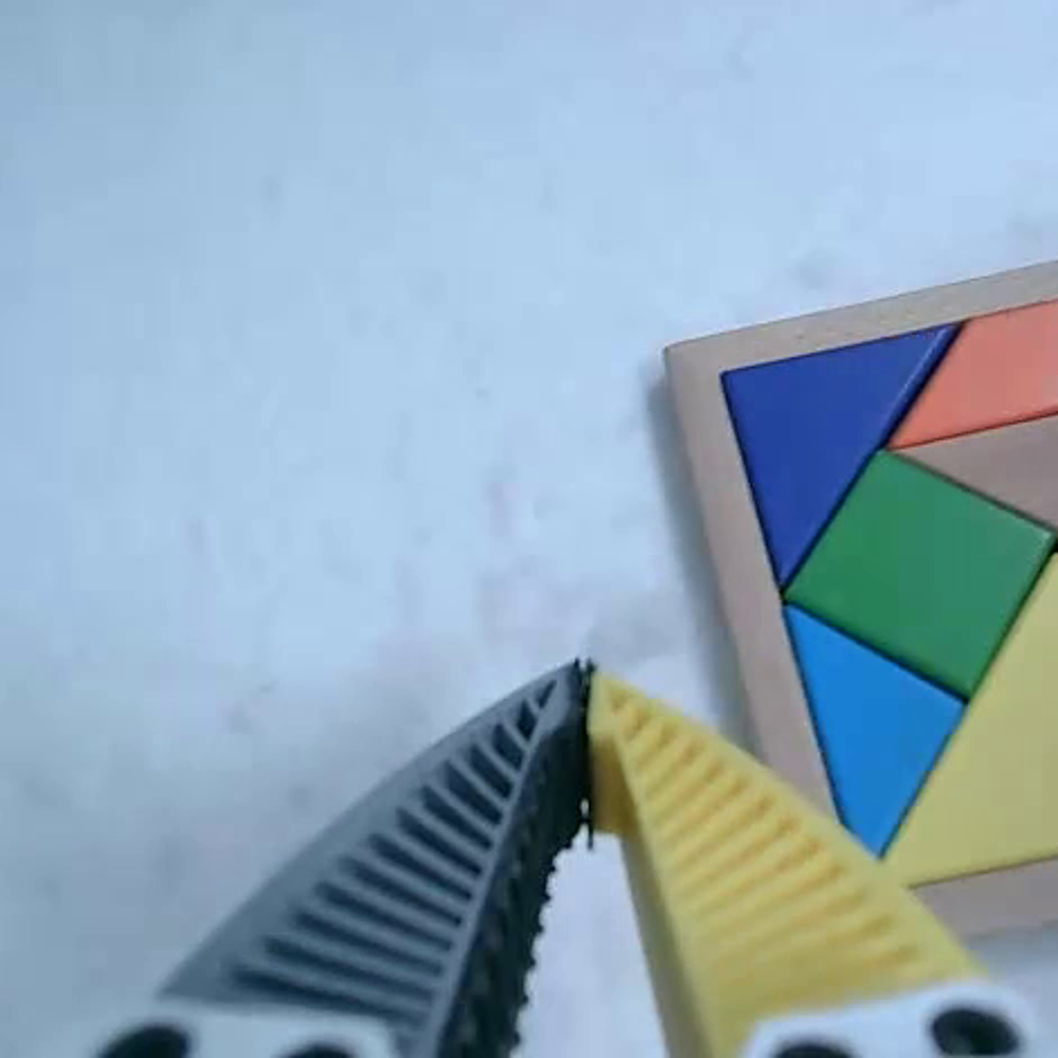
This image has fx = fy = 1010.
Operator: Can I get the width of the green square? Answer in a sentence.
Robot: The physical width of the green square comes out to 3.5 cm.
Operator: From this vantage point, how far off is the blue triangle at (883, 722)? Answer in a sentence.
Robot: The blue triangle at (883, 722) lies at roughly 16.6 cm from the camera.
